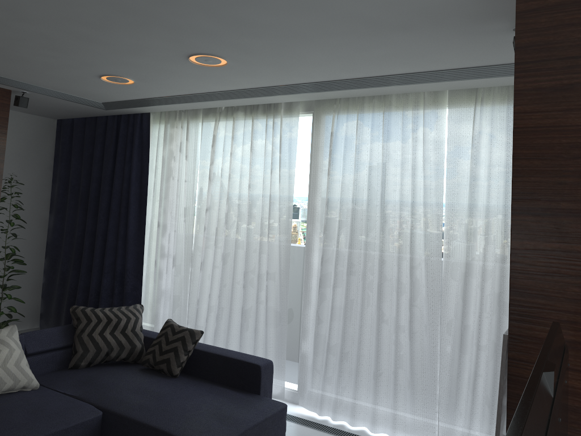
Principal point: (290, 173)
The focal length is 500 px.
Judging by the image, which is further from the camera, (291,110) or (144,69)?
(291,110)

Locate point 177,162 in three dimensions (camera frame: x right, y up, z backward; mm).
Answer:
(-1150, 113, -5090)

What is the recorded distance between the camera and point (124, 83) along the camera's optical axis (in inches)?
157

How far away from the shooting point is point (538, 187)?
1810 mm

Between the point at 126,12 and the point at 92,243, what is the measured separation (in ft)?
12.0

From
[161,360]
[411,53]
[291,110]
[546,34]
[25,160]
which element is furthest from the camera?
[25,160]

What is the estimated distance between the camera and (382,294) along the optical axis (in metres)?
3.77

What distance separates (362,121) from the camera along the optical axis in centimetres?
399

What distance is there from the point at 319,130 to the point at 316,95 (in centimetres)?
32

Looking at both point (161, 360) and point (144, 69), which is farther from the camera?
point (161, 360)

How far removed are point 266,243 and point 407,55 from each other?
2218 millimetres

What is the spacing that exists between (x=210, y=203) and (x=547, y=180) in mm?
3416

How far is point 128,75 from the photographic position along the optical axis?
3.76 m

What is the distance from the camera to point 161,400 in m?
3.28

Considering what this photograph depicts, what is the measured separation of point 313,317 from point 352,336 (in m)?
0.37

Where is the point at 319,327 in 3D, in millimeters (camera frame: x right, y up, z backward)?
(229, -1231, -4008)

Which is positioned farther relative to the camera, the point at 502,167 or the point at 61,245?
the point at 61,245

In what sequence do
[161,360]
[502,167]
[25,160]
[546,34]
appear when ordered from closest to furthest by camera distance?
1. [546,34]
2. [502,167]
3. [161,360]
4. [25,160]

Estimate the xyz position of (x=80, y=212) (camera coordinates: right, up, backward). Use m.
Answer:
(-2.35, -0.44, -5.63)

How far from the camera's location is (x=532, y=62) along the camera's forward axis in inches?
73.3

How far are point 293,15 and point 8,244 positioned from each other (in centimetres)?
468

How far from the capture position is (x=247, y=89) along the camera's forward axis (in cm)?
396

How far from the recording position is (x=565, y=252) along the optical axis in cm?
175
